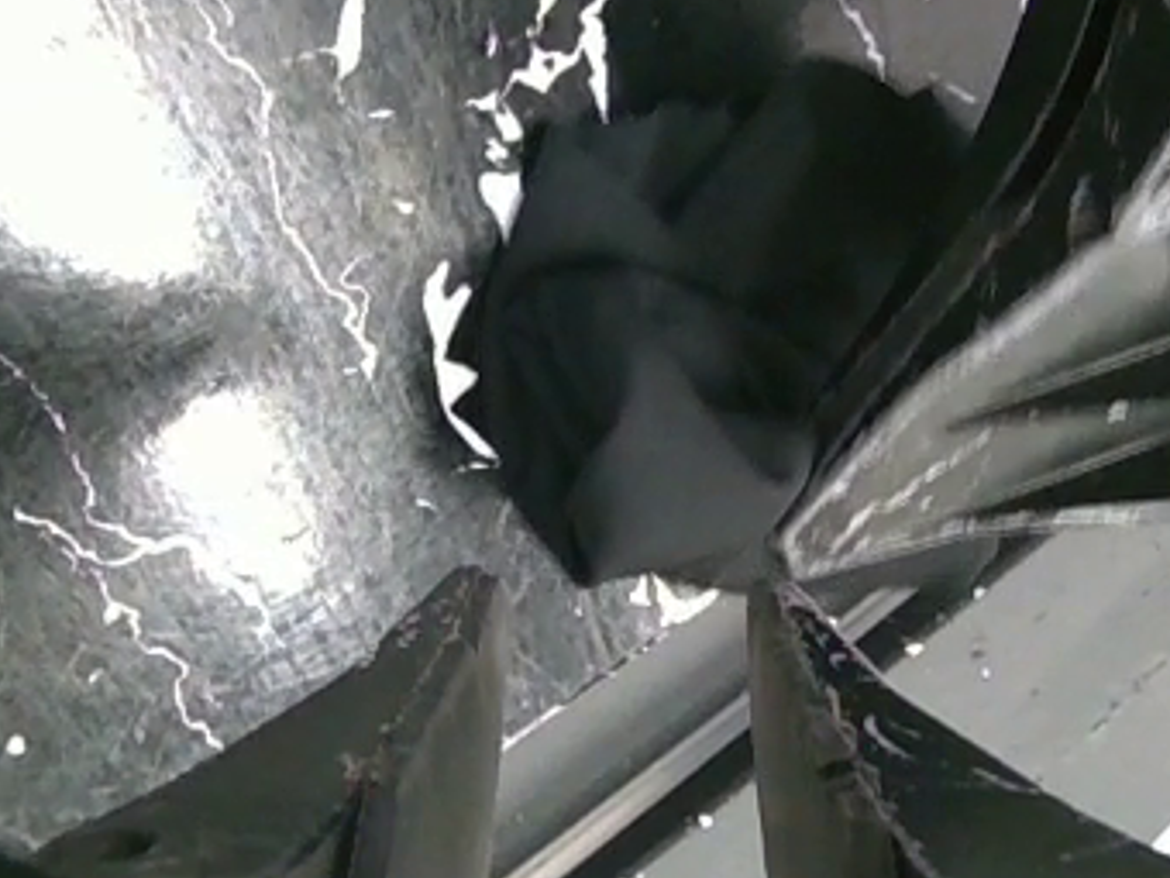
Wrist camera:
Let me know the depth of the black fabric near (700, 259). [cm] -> That's 22.1cm.
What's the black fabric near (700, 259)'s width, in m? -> My estimate is 0.056m.
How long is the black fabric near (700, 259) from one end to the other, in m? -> Roughly 0.090m at its longest.
